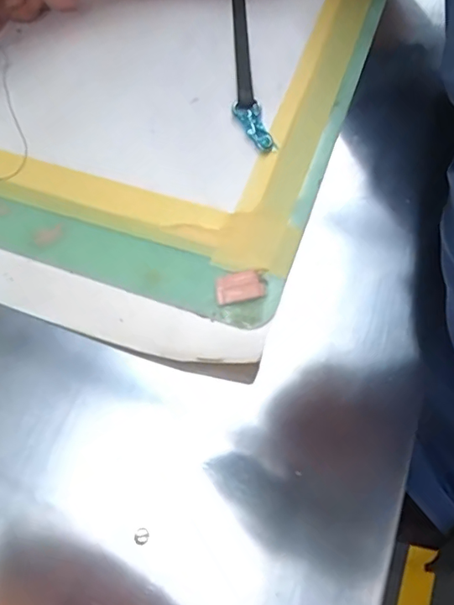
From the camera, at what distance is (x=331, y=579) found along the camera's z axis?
279 mm

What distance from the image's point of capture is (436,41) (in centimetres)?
42.9

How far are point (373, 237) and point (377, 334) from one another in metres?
0.072

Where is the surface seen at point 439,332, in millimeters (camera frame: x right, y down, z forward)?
(140, 20, 332)

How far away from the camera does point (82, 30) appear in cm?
44.3

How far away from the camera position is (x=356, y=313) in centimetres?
33.9

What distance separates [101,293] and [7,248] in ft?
0.268

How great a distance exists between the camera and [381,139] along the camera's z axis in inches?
15.41

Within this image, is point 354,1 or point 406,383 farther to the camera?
point 354,1

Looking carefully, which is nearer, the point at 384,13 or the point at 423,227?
the point at 423,227

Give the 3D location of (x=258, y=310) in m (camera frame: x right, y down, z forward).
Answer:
(0.021, 0.005, 0.337)

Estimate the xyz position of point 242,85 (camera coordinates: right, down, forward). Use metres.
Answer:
(0.012, -0.176, 0.403)

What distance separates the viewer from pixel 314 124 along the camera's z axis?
39.4 centimetres

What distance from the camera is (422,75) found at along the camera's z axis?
0.416m

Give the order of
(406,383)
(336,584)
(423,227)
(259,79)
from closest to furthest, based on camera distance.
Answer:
(336,584) < (406,383) < (423,227) < (259,79)

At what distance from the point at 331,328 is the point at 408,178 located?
0.442ft

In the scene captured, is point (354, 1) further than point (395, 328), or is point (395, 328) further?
point (354, 1)

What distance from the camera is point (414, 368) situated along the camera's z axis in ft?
1.065

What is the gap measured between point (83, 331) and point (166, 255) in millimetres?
77

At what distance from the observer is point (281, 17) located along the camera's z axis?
1.419 ft

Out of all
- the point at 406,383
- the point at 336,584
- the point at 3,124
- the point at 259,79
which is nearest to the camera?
the point at 336,584

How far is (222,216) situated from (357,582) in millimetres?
246

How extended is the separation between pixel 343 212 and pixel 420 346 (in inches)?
4.27
